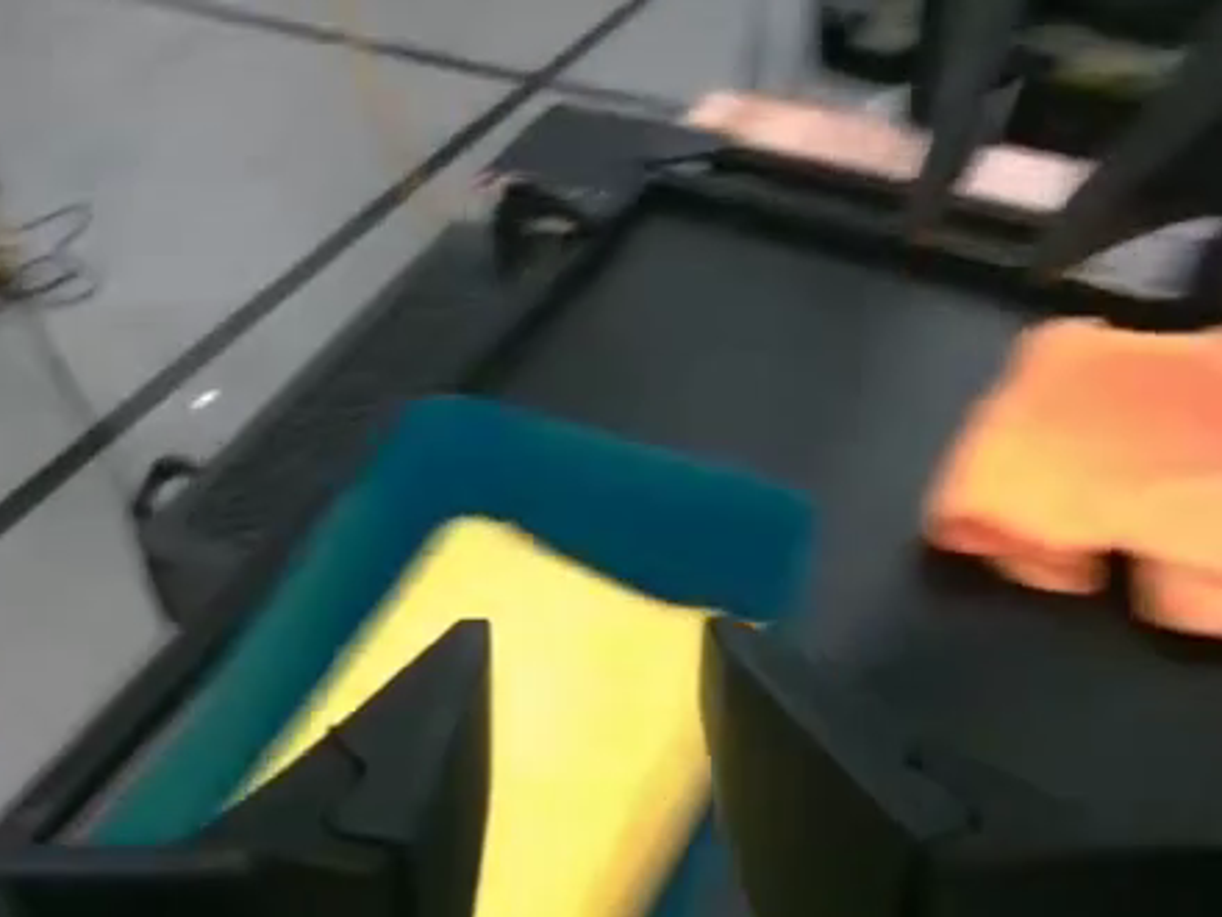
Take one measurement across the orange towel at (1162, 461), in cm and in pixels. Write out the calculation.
Actual size ~ 13.1 cm
Edges: (1162, 337), (1162, 623)
Apparent size = 623 - 337 = 286 px
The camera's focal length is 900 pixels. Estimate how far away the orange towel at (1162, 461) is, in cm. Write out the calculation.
Depth = focal length * actual size / apparent size = 900 * 13.1 / 286 = 41.2 cm
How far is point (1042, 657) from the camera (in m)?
0.39
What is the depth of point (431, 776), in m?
0.07
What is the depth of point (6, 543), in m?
1.65
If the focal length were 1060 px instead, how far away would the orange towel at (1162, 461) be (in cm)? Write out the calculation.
Depth = focal length * actual size / apparent size = 1060 * 13.1 / 286 = 48.6 cm
